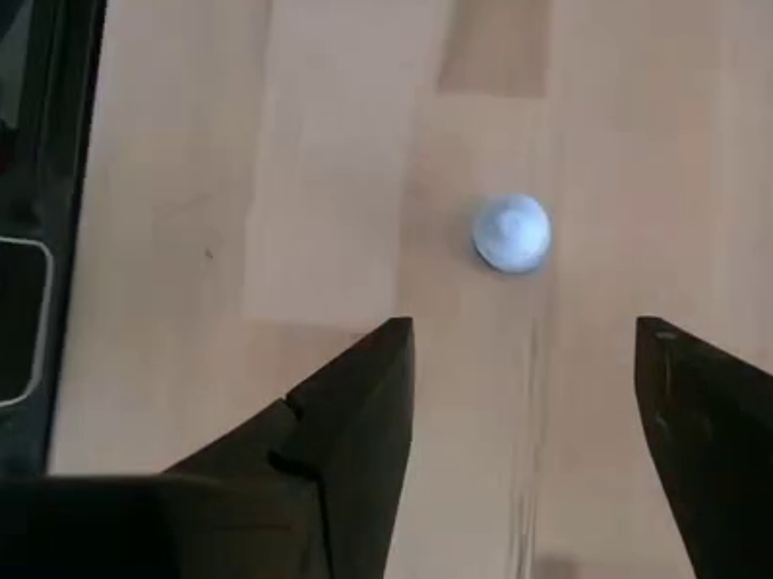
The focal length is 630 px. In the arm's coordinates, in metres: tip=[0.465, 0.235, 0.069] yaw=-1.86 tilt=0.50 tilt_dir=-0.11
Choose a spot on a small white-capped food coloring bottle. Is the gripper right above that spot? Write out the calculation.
Small white-capped food coloring bottle: at (514, 233)
Where the gripper would land: (534, 332)
Gap right in the picture ≈ -0.004 m
Gap up in the picture ≈ 0.024 m
Picture right, in the arm's axes = (cos(yaw), sin(yaw)) = (cos(-1.86), sin(-1.86)) = (-0.285, -0.958)
Picture up, in the arm's axes = (-sin(yaw), cos(yaw)) = (0.958, -0.285)
Move = gap right · picture right + gap up · picture up = -0.004 · (-0.285, -0.958) + 0.024 · (0.958, -0.285) = (0.024, -0.003) m
Goal = tip + move = (0.465, 0.235) + (0.024, -0.003) = (0.489, 0.232) m
Distance to move = √(0.024² + (-0.003)²) = 0.024 m
Lined up (within 0.02 m)? 0.024 ≥ 0.02, so no
